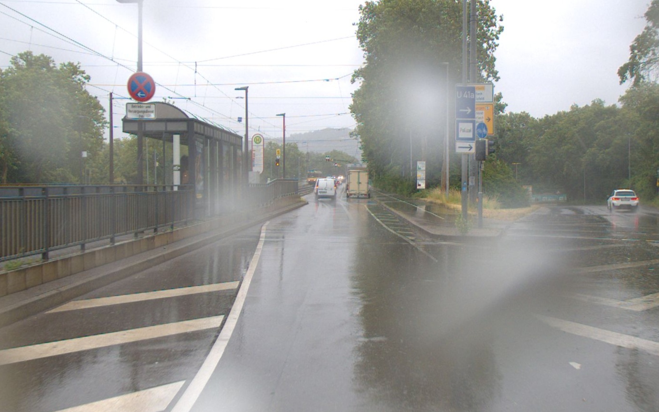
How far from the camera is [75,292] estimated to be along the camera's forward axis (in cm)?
1014

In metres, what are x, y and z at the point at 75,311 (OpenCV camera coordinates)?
(-3.00, 1.18, 9.30)

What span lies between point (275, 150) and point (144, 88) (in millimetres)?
40441

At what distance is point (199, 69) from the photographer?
16.0 meters

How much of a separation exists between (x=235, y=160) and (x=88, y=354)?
66.1 ft

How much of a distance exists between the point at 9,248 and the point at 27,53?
76.7 metres

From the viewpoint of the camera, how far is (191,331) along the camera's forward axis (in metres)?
8.14

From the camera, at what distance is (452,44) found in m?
21.7

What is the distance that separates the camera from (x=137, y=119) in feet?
52.1

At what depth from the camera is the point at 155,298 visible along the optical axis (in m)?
10.4

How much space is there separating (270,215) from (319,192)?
3136 cm

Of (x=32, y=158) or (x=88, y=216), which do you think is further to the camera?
(x=32, y=158)

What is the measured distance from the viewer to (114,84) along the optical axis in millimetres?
15793

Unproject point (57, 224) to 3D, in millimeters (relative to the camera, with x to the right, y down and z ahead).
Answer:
(-3818, 245, 11003)

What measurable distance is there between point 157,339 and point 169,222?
31.8 feet

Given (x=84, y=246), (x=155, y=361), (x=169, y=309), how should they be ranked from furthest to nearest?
(x=84, y=246) → (x=169, y=309) → (x=155, y=361)

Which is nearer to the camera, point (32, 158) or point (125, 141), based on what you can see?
point (125, 141)

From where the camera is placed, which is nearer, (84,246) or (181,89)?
(84,246)

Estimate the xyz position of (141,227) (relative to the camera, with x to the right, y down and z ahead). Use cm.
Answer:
(-369, 39, 1531)

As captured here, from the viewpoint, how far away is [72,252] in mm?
11888

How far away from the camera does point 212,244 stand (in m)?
18.7

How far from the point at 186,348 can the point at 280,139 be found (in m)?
49.7

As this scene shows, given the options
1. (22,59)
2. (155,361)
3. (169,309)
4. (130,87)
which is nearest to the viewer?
(155,361)
